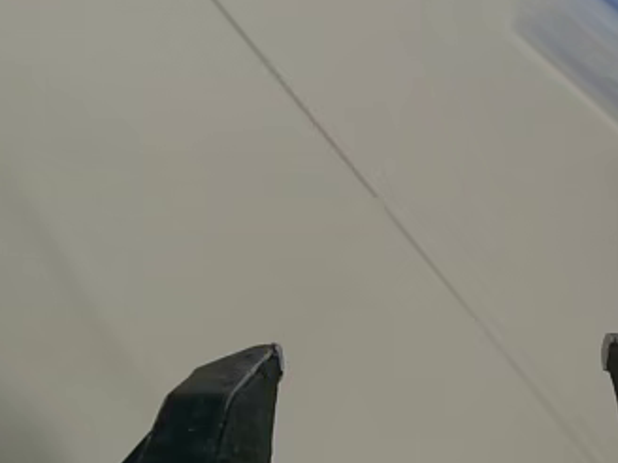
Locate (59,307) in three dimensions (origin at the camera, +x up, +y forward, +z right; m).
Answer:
(-0.031, 0.301, -0.097)

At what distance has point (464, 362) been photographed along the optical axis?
33.1cm

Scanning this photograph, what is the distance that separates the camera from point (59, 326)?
0.294 m

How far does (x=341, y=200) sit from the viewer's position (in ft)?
1.296

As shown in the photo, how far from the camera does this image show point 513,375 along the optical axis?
0.332 meters

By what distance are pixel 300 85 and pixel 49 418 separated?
10.41 inches

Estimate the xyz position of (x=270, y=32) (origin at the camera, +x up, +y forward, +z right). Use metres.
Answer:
(0.129, 0.499, -0.024)

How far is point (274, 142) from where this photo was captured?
41.7 centimetres

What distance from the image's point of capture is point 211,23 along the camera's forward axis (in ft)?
1.602

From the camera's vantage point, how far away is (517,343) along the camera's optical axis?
34.9 centimetres

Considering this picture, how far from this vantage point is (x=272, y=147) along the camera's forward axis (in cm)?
41.2

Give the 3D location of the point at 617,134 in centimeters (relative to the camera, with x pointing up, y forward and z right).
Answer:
(7.1, 52.6, 22.6)

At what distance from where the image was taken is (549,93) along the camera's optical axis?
544 millimetres
